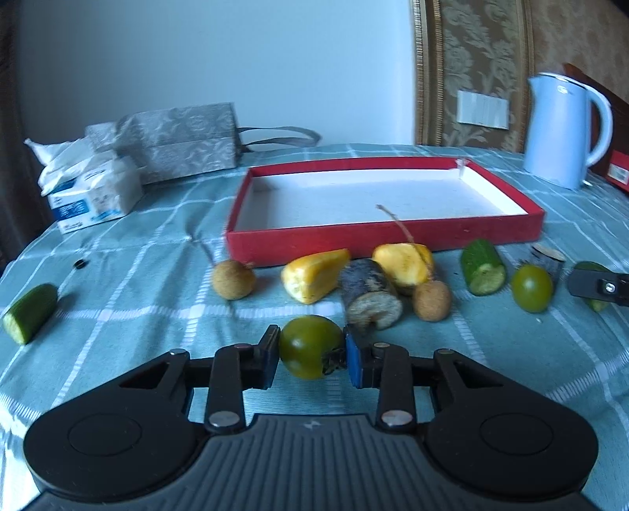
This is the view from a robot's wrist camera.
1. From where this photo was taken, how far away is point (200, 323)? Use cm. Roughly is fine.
Approx. 19 centimeters
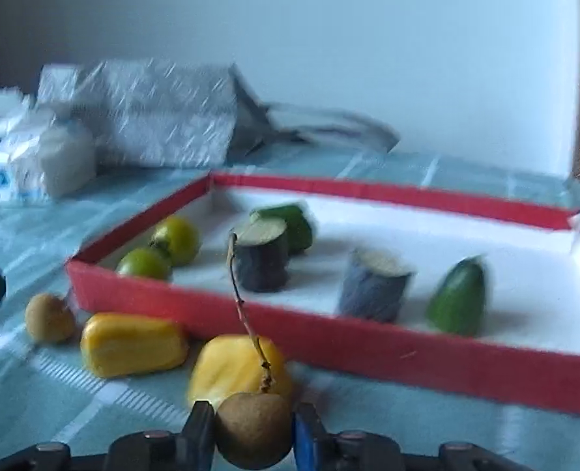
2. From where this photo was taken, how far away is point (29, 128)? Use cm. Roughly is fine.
Approx. 47 centimeters
